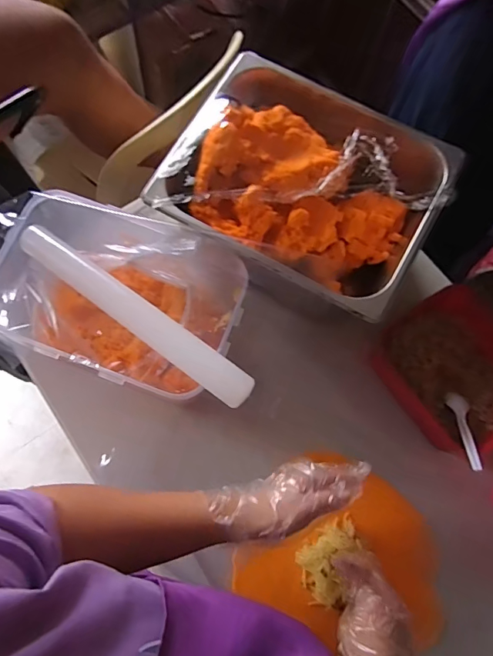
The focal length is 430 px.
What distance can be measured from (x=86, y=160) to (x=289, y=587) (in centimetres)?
115.8

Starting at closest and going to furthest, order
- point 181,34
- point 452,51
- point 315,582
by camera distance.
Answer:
point 315,582 → point 452,51 → point 181,34

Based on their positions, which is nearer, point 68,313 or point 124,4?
point 68,313

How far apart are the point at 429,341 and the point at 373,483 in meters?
0.217

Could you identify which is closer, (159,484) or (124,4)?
(159,484)

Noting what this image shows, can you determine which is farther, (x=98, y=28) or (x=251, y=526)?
(x=98, y=28)

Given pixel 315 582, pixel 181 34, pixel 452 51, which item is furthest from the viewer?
pixel 181 34

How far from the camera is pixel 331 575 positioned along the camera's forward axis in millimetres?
491

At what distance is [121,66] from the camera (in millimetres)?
1448

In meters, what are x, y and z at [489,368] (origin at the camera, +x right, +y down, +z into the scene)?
(0.340, 0.064, 0.633)

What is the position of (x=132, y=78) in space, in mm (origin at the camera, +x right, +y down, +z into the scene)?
(-365, -763, 1432)

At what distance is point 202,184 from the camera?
0.566m

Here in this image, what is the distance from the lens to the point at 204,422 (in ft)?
1.970

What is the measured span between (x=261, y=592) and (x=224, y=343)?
317 mm

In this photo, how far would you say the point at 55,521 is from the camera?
1.058 ft

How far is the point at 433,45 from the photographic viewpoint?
2.543 ft

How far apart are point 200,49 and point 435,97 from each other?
81.2 cm

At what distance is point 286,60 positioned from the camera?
5.146 feet

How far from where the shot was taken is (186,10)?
4.321 ft

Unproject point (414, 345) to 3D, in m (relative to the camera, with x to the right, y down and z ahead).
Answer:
(0.226, 0.030, 0.609)

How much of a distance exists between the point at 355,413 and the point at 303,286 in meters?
0.227

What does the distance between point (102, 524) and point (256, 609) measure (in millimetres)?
149

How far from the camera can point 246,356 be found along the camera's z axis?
594 mm
